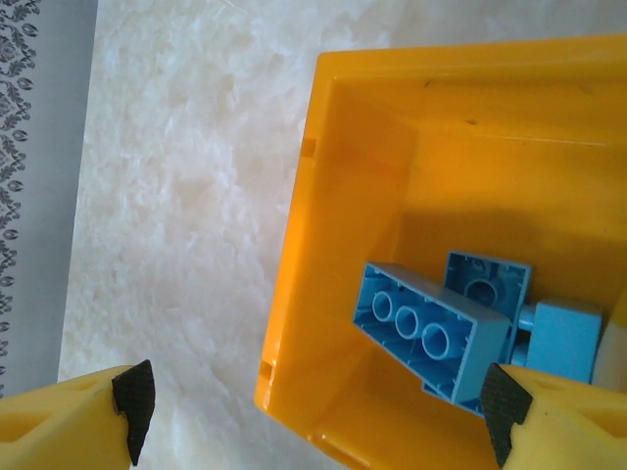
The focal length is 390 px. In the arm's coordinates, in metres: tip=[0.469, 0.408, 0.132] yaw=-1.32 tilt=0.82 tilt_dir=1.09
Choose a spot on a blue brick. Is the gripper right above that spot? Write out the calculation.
Blue brick: pixel (452, 337)
Where the gripper would land: (428, 338)
Offset right in the picture ≈ 0.010 m
Offset up in the picture ≈ 0.002 m
Picture right, in the arm's axes = (cos(yaw), sin(yaw)) = (cos(-1.32), sin(-1.32)) = (0.248, -0.969)
Picture up, in the arm's axes = (-sin(yaw), cos(yaw)) = (0.969, 0.248)
Move = offset right × picture right + offset up × picture up = 0.010 × (0.248, -0.969) + 0.002 × (0.969, 0.248) = (0.004, -0.009) m
Goal = tip + move = (0.469, 0.408) + (0.004, -0.009) = (0.473, 0.399) m
Length of the move = √(0.004² + (-0.009)²) = 0.010 m
Lined up (within 0.02 m)? 0.010 < 0.02, so yes
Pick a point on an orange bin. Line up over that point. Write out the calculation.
Orange bin: pixel (486, 149)
Where the gripper would land: (428, 338)
Offset right in the picture ≈ 0.014 m
Offset up in the picture ≈ 0.081 m
Picture right, in the arm's axes = (cos(yaw), sin(yaw)) = (cos(-1.32), sin(-1.32)) = (0.248, -0.969)
Picture up, in the arm's axes = (-sin(yaw), cos(yaw)) = (0.969, 0.248)
Move = offset right × picture right + offset up × picture up = 0.014 × (0.248, -0.969) + 0.081 × (0.969, 0.248) = (0.082, 0.007) m
Goal = tip + move = (0.469, 0.408) + (0.082, 0.007) = (0.551, 0.415) m
Length of the move = √(0.082² + 0.007²) = 0.082 m
Lined up before the move (within 0.02 m)? 0.082 ≥ 0.02, so no
